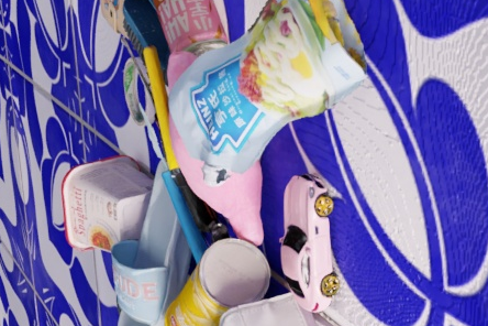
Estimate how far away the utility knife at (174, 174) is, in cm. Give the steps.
Edges: (150, 86), (206, 246)
True span parallel to the image plane ≈ 18.5 cm
Span in pixels = √((206 - 150)² + (246 - 86)²) = 170 px
Focal length ≈ 1010 px
Depth = focal length · true span / span in pixels = 1010 · 18.5 / 170 = 109.9 cm
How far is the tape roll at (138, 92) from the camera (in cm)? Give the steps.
Edges: (129, 57), (144, 126)
True span parallel to the image plane ≈ 8.7 cm
Span in pixels = √((144 - 129)² + (126 - 57)²) = 71 px
Depth = focal length · true span / span in pixels = 1010 · 8.7 / 71 = 123.8 cm
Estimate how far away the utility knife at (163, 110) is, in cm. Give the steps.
Edges: (149, 46), (177, 175)
True span parallel to the image plane ≈ 13.4 cm
Span in pixels = √((177 - 149)² + (175 - 46)²) = 132 px
Depth = focal length · true span / span in pixels = 1010 · 13.4 / 132 = 102.5 cm
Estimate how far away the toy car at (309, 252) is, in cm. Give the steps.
Edges: (303, 174), (313, 312)
True span parallel to the image plane ≈ 12.0 cm
Span in pixels = √((313 - 303)² + (312 - 174)²) = 138 px
Depth = focal length · true span / span in pixels = 1010 · 12.0 / 138 = 87.8 cm
